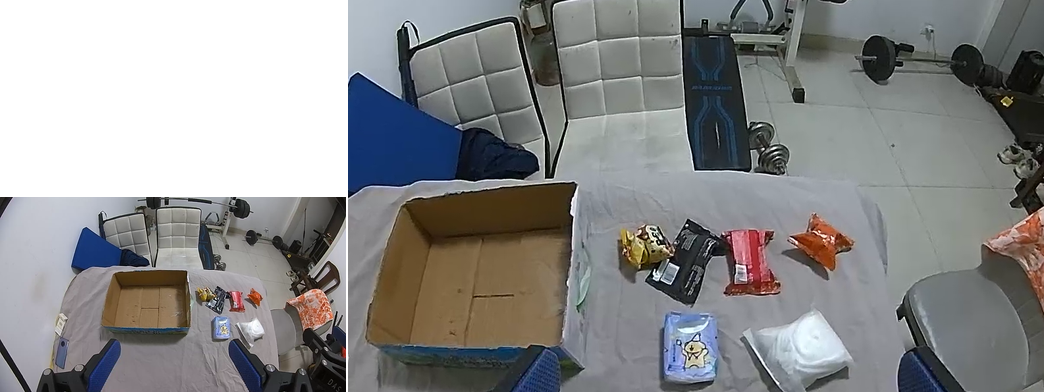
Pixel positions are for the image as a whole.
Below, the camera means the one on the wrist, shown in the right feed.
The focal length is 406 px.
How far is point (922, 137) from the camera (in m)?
2.049
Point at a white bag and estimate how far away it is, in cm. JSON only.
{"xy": [801, 351], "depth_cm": 52.2}
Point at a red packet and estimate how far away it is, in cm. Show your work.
Location: (749, 262)
Edge pixels: (752, 228), (752, 294)
Size in pixels = 294 - 228 = 66 px
Physical size ~ 10.4 cm
Distance from the camera = focal length * physical size / size in pixels = 406 * 10.4 / 66 = 64.0 cm
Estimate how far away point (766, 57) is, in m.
2.343
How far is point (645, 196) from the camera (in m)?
0.693
